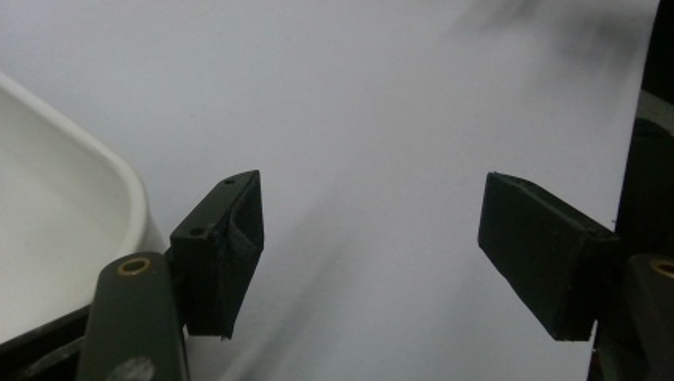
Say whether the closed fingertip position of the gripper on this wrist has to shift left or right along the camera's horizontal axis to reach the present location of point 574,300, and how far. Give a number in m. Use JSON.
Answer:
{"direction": "right", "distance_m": 0.040}

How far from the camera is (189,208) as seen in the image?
173 mm

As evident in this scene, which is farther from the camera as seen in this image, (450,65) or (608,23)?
(608,23)

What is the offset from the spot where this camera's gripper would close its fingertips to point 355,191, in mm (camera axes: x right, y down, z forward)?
(0, -6, 81)

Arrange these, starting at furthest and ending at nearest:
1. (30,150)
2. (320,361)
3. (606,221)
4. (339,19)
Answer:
(339,19)
(606,221)
(30,150)
(320,361)

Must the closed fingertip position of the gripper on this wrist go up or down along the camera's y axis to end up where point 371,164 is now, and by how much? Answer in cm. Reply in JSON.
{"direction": "up", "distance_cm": 2.2}

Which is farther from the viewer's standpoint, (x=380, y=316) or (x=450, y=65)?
(x=450, y=65)

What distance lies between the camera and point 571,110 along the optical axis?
0.260m

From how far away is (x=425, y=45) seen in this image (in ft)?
0.902

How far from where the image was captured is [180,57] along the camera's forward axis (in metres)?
0.227

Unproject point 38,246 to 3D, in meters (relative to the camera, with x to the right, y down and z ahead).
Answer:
(-0.132, 0.026, 0.152)

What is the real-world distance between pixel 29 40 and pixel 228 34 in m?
0.121

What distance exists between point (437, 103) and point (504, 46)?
107 millimetres

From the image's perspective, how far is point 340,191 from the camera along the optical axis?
0.629ft

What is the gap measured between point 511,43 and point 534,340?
0.244 meters

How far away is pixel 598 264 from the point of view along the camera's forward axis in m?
0.069

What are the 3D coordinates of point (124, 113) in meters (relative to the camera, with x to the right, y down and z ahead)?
(-0.122, -0.044, 0.198)

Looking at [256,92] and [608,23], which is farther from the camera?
[608,23]

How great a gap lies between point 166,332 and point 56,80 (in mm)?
224

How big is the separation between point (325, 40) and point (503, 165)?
156 mm

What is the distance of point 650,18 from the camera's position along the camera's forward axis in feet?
1.145

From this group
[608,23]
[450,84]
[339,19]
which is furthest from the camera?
[608,23]

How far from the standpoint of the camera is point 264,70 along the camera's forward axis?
0.233 metres

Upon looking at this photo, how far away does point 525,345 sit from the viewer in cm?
16.2

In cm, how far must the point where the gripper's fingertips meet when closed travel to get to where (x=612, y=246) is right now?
6.3

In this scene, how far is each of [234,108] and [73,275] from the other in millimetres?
119

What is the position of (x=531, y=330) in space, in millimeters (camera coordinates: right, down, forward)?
(96, 69, 167)
